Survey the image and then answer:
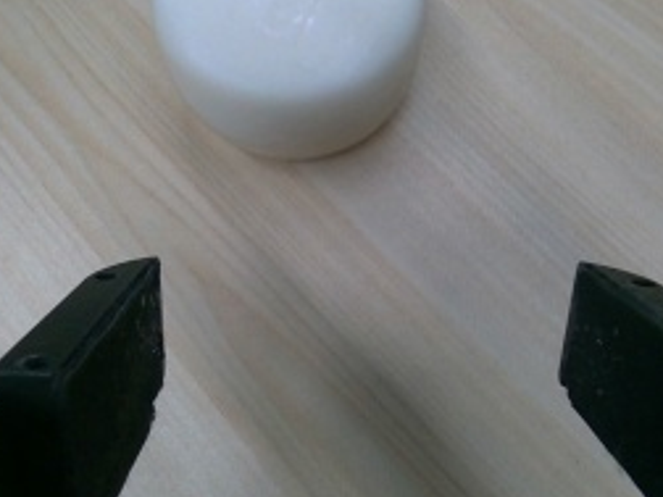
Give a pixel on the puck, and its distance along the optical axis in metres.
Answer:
[290, 35], 0.123 metres

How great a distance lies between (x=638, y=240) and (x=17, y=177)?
169 mm

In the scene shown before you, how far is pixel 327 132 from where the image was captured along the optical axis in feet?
0.432

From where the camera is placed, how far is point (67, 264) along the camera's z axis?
15.0 cm

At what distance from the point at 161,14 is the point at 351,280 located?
0.078 metres

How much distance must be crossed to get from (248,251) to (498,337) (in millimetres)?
68

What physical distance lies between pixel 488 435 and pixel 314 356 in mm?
47

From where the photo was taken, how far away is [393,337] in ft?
0.483

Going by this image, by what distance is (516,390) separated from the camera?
0.145 meters

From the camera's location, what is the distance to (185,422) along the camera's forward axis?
0.142 meters

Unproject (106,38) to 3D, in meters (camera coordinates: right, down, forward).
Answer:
(-0.066, -0.061, 0.163)

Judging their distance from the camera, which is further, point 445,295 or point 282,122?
point 445,295

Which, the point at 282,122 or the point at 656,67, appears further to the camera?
the point at 656,67

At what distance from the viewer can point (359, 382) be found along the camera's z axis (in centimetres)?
14.5

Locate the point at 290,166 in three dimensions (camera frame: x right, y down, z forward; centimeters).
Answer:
(-1.1, -2.2, 15.6)

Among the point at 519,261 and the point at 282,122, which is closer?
the point at 282,122

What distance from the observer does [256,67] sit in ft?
0.400

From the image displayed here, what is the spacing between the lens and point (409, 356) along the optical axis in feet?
0.481
